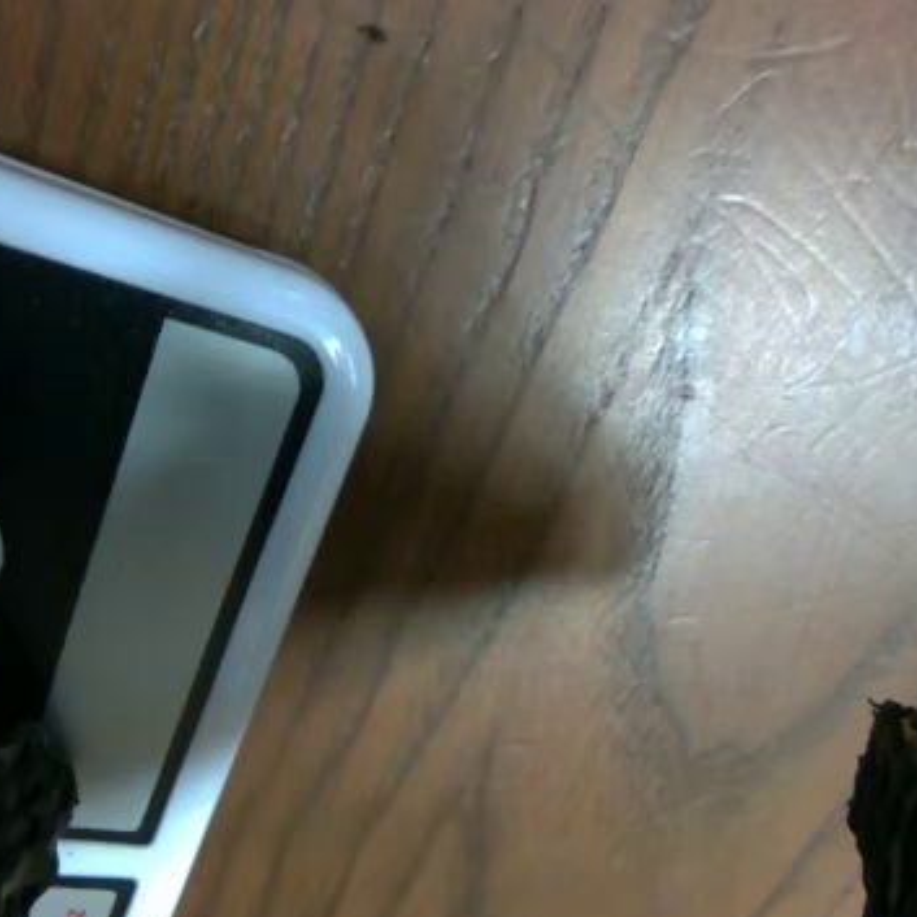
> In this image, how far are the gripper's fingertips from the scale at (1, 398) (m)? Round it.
0.06 meters
